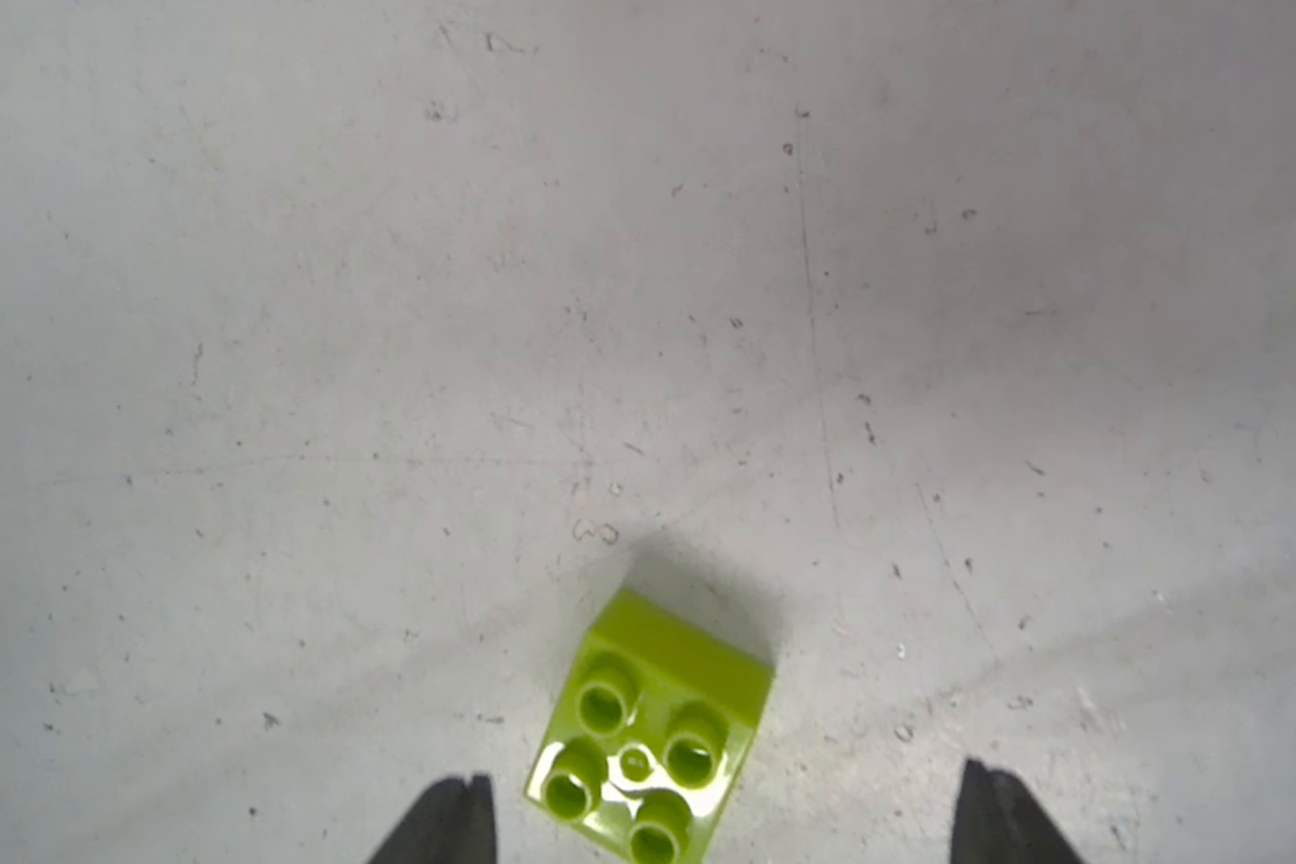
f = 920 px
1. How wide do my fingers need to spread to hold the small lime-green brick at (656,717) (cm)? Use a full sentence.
The span of the small lime-green brick at (656,717) from edge to edge is 3.0 cm.
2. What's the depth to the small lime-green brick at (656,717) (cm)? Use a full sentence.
The camera sees the small lime-green brick at (656,717) at a depth of 14.7 cm.
